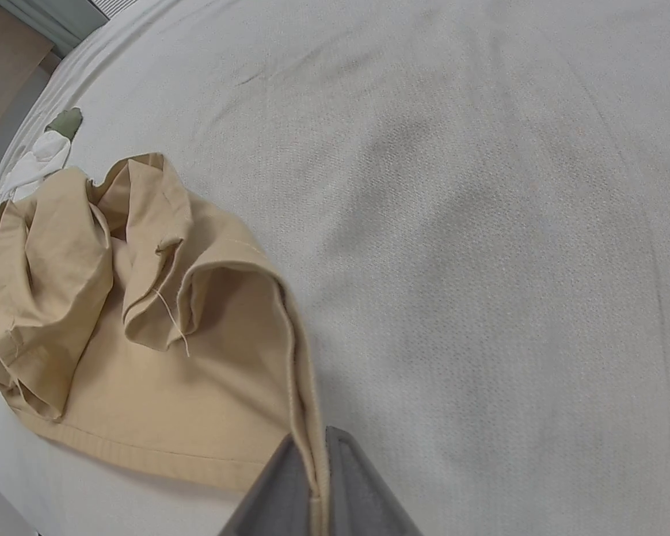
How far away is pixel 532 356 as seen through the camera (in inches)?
4.49

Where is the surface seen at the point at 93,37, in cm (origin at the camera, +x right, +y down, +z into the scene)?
(-85.4, -84.3, 70.4)

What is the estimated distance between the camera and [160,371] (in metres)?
0.15

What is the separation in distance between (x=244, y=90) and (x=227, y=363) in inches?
9.08

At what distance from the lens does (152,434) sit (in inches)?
5.57

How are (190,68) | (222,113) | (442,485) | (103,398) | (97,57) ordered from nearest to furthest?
(442,485)
(103,398)
(222,113)
(190,68)
(97,57)

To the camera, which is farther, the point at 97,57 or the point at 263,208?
the point at 97,57

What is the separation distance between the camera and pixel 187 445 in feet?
0.43

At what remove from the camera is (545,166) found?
13.5cm

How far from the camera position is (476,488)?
10.4 centimetres

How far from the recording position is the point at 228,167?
8.16 inches

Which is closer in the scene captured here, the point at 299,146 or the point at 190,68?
the point at 299,146

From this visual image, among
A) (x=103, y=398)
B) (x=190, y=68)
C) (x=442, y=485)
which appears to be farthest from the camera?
(x=190, y=68)

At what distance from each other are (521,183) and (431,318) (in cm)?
8.3

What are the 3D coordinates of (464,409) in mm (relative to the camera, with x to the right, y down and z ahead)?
(57, 60, 116)

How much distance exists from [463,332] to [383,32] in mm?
238

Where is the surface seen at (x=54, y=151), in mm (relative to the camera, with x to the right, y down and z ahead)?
(-441, -189, 337)

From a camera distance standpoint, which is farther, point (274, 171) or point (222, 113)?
point (222, 113)

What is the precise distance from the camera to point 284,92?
0.22m

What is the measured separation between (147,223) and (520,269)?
18.6 cm

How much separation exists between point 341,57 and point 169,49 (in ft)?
1.05

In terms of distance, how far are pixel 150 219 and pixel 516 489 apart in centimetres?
21.8

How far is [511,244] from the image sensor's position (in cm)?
13.0
